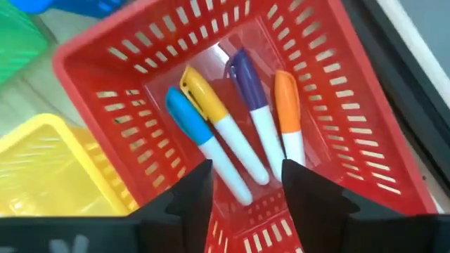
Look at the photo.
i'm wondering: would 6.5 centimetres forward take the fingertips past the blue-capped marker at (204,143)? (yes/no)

yes

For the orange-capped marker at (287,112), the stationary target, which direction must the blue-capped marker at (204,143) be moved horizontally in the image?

right

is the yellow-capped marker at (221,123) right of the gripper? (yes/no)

no

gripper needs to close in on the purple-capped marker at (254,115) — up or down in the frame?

up

